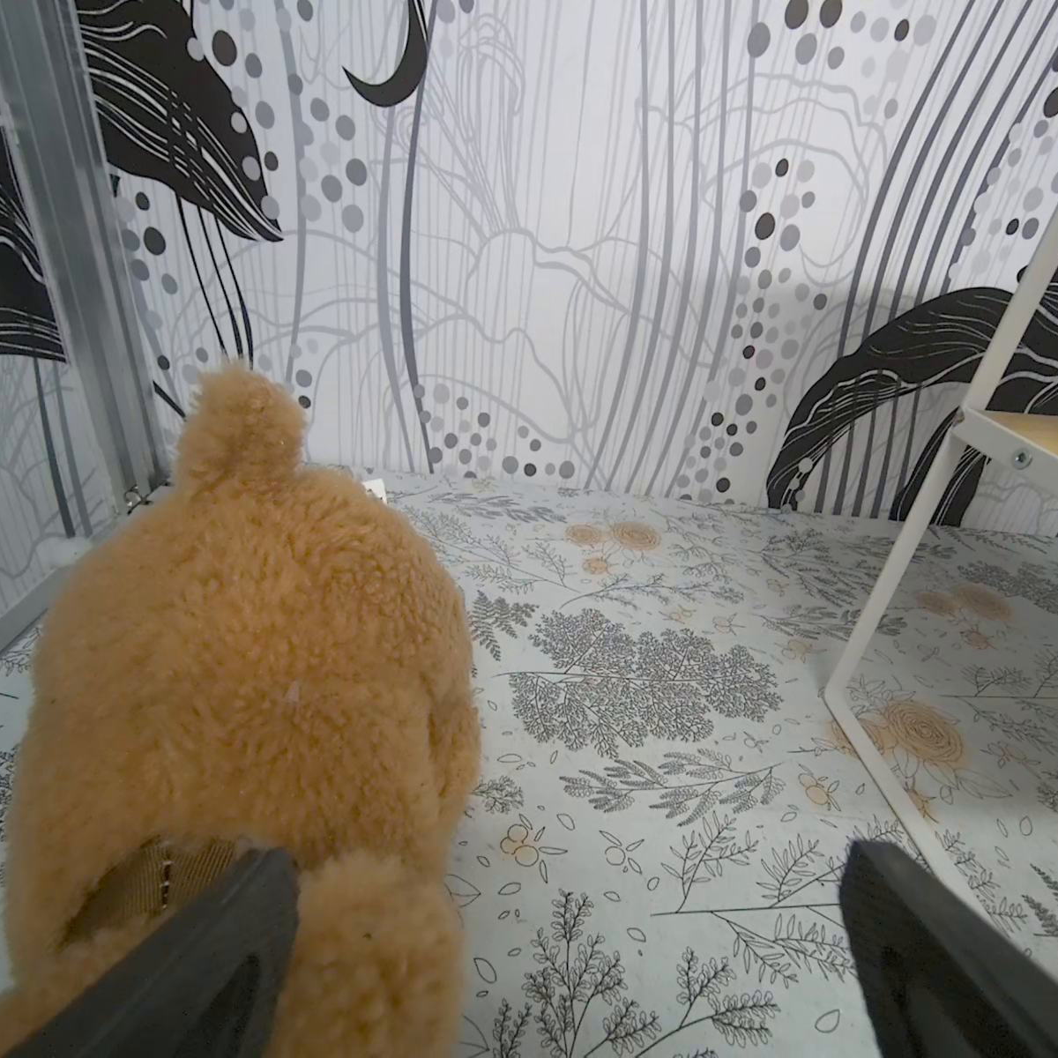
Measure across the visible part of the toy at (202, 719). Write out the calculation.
Physical size ≈ 13.7 cm
Edge pixels: (33, 708), (477, 737)
Size in the image = sqrt((477 - 33)^2 + (737 - 708)^2) = 445 px
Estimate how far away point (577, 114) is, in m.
0.397
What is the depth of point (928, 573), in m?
0.476
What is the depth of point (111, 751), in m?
0.136
